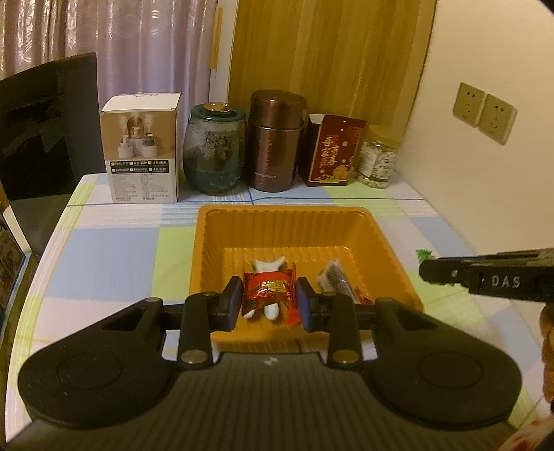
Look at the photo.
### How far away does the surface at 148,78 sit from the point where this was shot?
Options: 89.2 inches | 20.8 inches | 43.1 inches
43.1 inches

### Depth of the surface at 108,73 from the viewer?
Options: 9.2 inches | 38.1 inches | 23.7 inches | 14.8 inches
38.1 inches

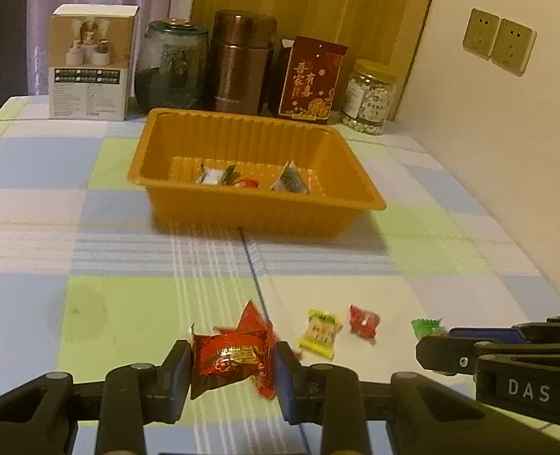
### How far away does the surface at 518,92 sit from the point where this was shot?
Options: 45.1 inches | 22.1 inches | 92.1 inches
22.1 inches

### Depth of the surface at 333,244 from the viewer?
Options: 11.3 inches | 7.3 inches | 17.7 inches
17.7 inches

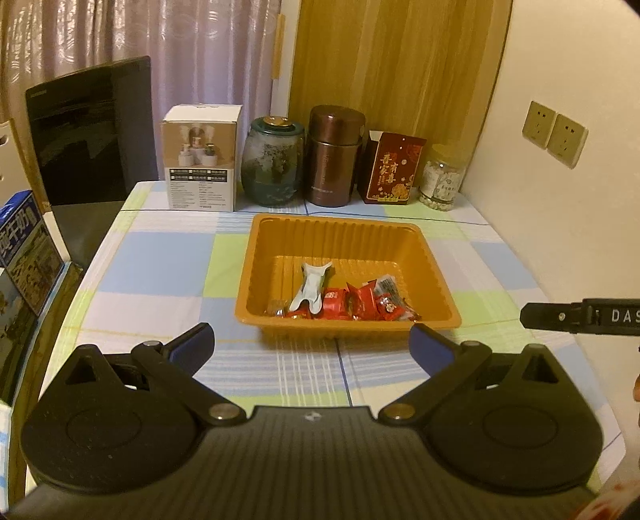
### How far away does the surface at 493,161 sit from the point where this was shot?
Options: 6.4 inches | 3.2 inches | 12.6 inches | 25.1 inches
25.1 inches

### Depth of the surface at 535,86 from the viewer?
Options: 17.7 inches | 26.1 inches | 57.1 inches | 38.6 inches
17.7 inches

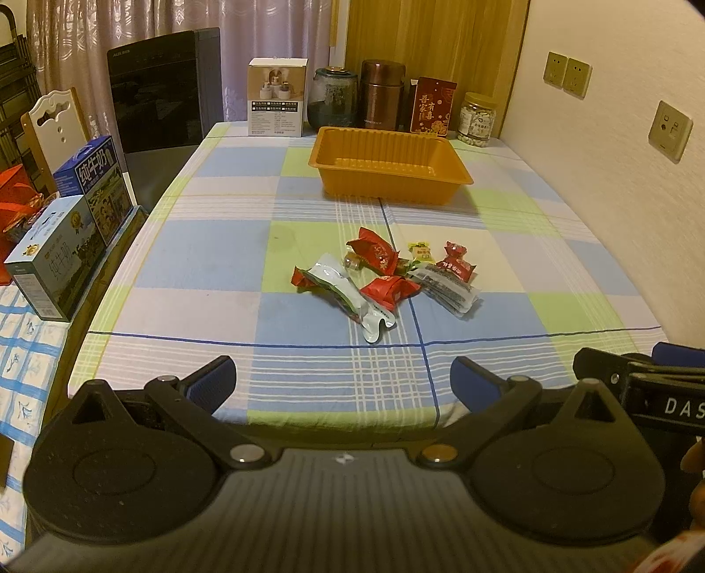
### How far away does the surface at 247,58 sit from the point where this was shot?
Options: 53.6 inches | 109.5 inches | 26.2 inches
53.6 inches

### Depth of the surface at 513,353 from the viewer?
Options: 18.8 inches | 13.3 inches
13.3 inches

